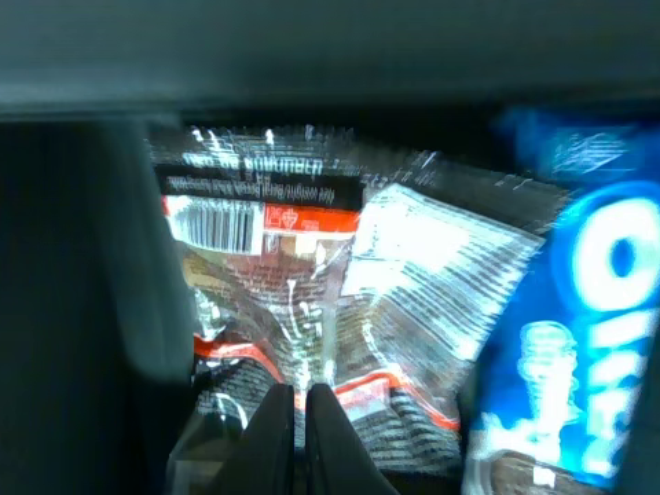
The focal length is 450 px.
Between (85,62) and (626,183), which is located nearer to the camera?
(85,62)

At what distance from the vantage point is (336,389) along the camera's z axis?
0.519 feet

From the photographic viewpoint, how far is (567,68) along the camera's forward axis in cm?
6.7

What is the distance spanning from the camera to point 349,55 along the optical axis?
68 mm

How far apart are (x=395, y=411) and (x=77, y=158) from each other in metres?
0.143

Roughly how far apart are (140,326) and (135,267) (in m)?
0.028

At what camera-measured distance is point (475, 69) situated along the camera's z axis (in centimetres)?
6.8

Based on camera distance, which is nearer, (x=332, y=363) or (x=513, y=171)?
(x=513, y=171)

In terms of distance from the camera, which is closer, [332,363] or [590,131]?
[590,131]

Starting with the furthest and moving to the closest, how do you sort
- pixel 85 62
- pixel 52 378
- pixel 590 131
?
1. pixel 52 378
2. pixel 590 131
3. pixel 85 62

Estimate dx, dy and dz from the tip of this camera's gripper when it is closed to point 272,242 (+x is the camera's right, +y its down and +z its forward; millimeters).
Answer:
(-10, -35, 43)

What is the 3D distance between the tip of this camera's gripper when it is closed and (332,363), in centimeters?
6.0

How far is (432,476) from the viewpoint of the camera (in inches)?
7.10

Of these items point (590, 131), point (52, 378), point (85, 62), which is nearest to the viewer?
point (85, 62)

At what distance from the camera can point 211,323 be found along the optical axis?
0.537 feet

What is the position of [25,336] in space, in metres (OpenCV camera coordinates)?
(-0.088, 0.026, 0.121)

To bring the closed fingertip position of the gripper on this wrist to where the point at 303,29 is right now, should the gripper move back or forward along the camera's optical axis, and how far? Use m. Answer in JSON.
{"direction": "back", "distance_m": 0.028}

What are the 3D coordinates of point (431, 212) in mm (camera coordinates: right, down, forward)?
(29, -10, 133)

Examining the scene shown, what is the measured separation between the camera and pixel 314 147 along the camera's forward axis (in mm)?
133

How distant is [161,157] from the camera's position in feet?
0.441

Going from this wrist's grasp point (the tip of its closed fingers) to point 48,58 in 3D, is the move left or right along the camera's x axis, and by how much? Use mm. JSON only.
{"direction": "left", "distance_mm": 37}

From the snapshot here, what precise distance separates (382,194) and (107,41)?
0.085m

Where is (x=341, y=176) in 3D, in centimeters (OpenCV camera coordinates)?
(0.3, -2.1, 13.4)

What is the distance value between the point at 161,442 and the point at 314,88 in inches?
7.69

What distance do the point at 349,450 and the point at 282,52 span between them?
60 mm

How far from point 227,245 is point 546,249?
0.091 meters

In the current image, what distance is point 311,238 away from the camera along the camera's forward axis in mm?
137
